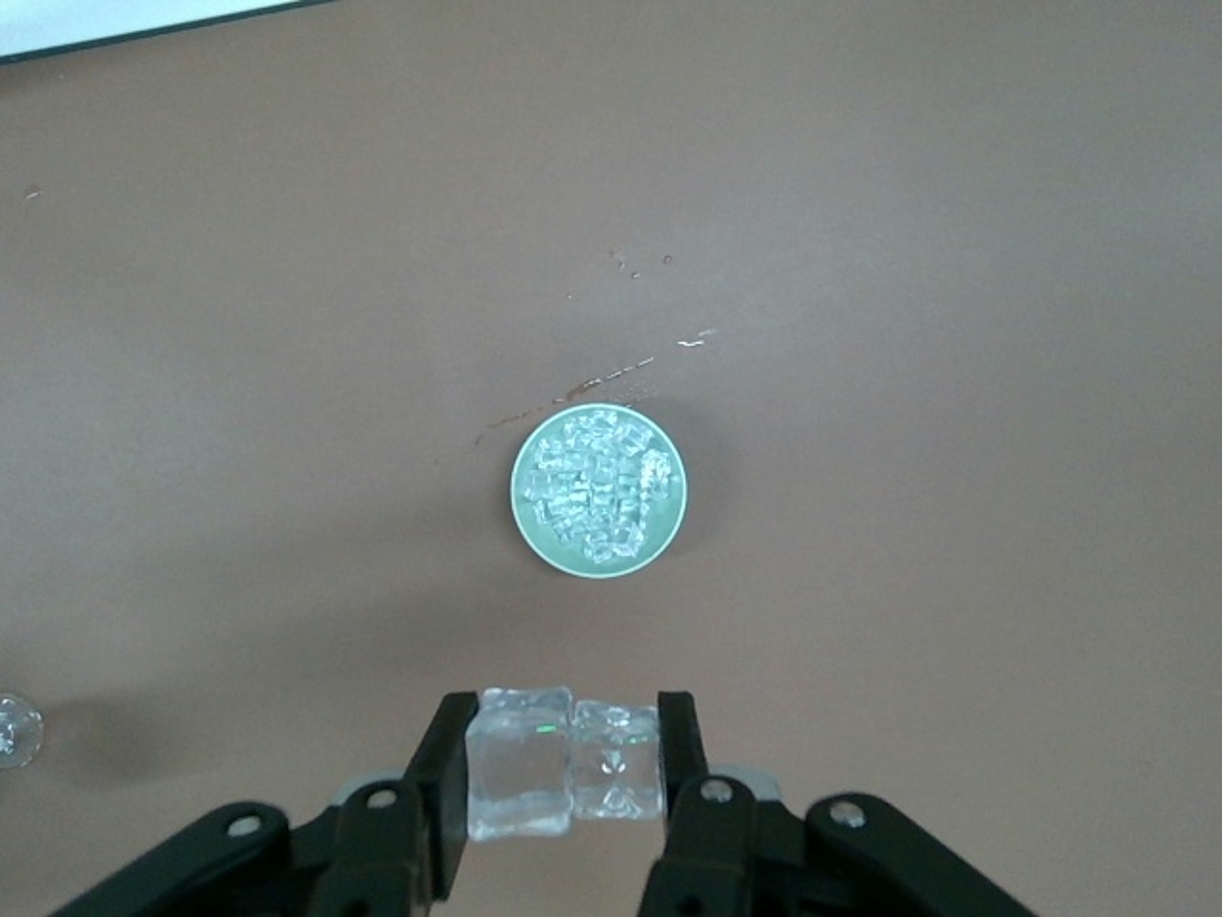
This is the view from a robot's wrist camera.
How much is the width of the green bowl? Answer in mm. Just the number.
135

The green bowl @ column 562, row 554 and the ice @ column 520, row 784: distance? Answer in mm. Just the number.
436

Estimate the camera's range to the ice @ column 520, row 784. Answer in mm. Just the number.
152

Report the depth value at the green bowl. Answer in mm. Just the number.
588

